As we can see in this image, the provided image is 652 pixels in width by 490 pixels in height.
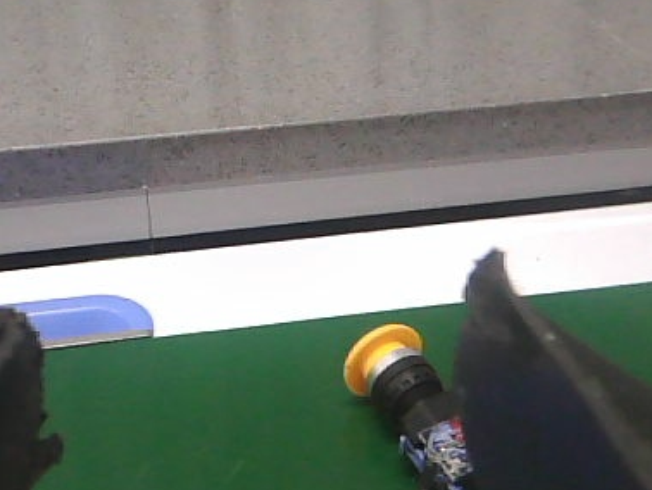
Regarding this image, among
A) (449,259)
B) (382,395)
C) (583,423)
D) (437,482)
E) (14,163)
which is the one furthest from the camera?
(449,259)

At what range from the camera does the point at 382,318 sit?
1.441 feet

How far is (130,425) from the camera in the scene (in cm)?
38.1

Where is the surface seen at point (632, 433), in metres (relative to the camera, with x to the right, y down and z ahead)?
(0.028, 0.017, 0.083)

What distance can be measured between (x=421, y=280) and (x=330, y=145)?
10.9cm

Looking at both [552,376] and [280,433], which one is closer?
[552,376]

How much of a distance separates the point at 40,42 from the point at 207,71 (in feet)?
0.555

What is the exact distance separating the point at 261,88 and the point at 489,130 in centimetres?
16.3

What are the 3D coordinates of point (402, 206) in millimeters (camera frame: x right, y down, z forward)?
(56, -29, 625)

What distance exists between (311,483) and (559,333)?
276 millimetres

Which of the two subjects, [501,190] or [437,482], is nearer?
[437,482]

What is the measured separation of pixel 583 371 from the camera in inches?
3.62

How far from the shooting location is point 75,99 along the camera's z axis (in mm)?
599

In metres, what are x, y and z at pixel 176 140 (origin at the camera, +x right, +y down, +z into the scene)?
(-0.099, -0.069, 0.553)

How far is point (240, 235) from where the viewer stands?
0.615m

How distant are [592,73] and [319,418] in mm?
361

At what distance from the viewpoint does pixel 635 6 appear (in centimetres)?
72.6

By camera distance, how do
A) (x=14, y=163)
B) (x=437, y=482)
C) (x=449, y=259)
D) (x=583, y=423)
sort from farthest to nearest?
(x=449, y=259) > (x=14, y=163) > (x=437, y=482) > (x=583, y=423)

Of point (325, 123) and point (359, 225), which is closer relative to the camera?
point (325, 123)

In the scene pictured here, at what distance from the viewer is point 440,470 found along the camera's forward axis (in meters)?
0.343

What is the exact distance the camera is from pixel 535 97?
58.6 cm

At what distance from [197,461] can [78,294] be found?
23.9 cm

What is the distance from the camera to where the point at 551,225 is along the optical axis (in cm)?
63.1
